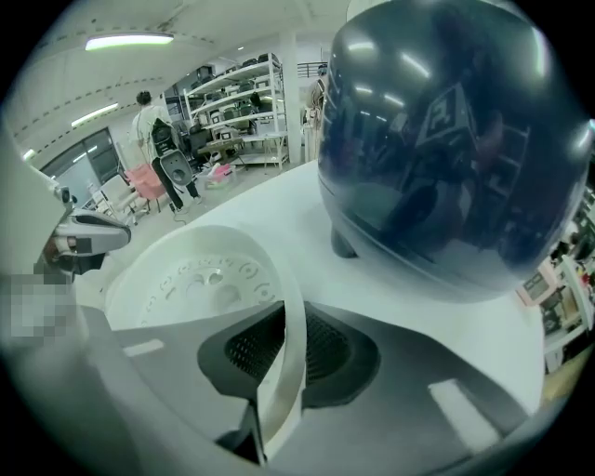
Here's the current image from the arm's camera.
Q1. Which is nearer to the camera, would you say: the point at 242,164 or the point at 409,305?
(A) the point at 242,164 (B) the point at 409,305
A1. (B)

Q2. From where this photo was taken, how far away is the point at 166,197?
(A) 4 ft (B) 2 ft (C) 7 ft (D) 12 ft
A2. (C)

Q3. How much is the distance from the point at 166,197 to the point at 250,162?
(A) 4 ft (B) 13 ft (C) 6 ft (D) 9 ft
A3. (C)

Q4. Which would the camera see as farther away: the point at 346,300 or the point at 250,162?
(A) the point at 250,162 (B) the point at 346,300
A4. (A)

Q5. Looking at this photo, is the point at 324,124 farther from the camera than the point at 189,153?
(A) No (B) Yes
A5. (A)

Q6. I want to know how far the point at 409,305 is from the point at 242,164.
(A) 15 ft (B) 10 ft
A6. (B)

